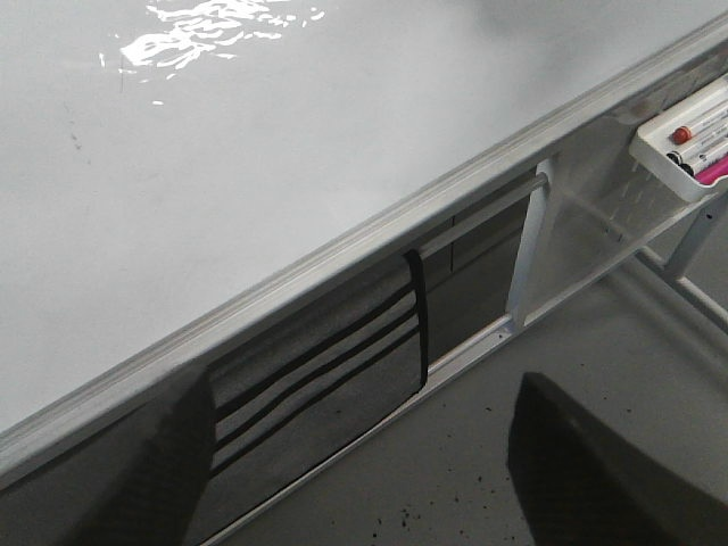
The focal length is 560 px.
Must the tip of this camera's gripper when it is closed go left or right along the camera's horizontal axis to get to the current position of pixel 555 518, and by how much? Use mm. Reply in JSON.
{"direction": "right", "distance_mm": 32}

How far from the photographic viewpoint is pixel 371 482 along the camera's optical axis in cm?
103.3

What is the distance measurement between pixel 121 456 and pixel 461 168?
0.956ft

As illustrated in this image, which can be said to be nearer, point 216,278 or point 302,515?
point 216,278

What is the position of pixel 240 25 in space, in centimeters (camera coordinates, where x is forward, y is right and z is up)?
(27.4, -6.0, 10.9)

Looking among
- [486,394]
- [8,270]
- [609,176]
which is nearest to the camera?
[8,270]

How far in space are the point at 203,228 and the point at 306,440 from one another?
0.331 metres

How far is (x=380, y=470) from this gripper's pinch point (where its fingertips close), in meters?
1.000

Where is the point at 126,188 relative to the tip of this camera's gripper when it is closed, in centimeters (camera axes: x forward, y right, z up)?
(15.6, -11.4, 6.3)

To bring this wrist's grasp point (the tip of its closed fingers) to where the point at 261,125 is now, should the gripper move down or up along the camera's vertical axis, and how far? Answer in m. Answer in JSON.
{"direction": "up", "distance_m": 0.097}

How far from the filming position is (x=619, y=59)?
369 mm

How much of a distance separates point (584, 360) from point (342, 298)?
856 millimetres

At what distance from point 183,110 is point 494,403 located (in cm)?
96.1

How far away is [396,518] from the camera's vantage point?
996mm

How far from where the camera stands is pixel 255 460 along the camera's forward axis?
51.4 cm

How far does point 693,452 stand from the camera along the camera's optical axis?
1.012m

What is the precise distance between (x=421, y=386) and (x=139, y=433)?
60.3 centimetres

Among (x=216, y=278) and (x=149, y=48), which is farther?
(x=216, y=278)

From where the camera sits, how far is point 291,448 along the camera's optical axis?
547mm

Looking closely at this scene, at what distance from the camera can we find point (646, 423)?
3.437 feet

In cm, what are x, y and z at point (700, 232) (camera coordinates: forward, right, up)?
(98.1, 58.1, 3.1)

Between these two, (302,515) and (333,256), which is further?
(302,515)

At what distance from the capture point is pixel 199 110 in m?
0.276

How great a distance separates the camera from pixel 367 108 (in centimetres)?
31.0

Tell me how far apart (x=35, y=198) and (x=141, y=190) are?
0.045 m

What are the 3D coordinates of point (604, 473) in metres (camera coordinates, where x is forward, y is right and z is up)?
(0.079, 0.034, -0.031)

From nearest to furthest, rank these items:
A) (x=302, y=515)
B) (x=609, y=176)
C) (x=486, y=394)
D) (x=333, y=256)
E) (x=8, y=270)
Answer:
1. (x=8, y=270)
2. (x=333, y=256)
3. (x=609, y=176)
4. (x=302, y=515)
5. (x=486, y=394)
